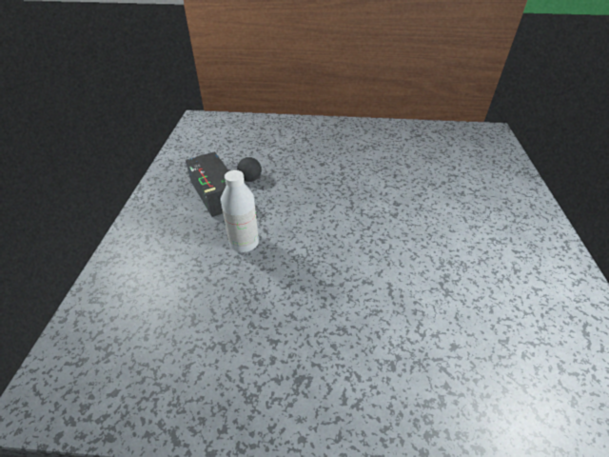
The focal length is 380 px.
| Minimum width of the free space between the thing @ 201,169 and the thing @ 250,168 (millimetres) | 27 millimeters |
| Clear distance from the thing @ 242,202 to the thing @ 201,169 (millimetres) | 68 millimeters |
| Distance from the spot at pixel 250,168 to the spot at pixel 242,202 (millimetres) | 216 millimeters |
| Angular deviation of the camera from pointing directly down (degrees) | 46° |
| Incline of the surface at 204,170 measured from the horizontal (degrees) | 0° |
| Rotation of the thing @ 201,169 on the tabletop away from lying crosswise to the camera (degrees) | 60° |
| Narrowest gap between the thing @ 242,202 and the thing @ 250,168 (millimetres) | 146 millimeters |
